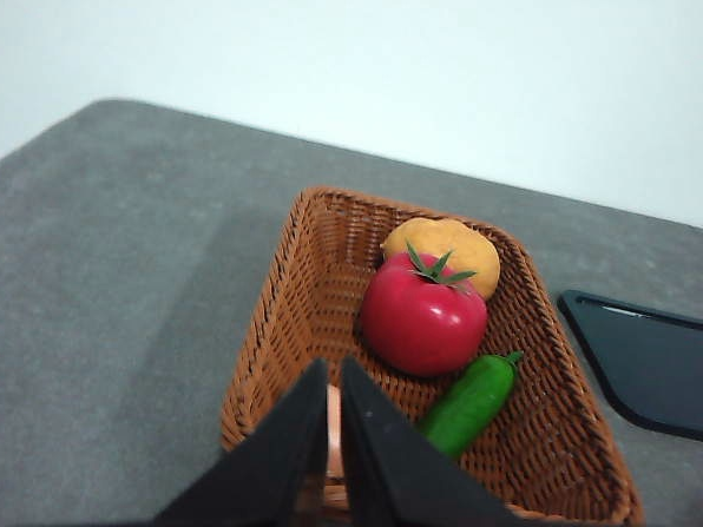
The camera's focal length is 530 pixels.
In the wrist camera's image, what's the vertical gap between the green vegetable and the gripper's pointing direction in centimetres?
down by 12.4 cm

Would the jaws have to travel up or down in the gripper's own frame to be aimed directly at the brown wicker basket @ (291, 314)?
down

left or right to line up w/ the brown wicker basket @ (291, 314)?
left

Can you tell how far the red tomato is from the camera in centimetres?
32.7 cm

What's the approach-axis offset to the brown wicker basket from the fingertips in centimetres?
19.9 cm

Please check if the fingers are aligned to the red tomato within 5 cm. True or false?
false

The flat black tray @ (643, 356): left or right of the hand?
right

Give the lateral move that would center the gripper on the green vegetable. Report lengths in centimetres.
right by 7.6 cm

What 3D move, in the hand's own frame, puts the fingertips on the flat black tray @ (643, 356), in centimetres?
right by 26.1 cm, down by 17.8 cm, forward by 29.0 cm

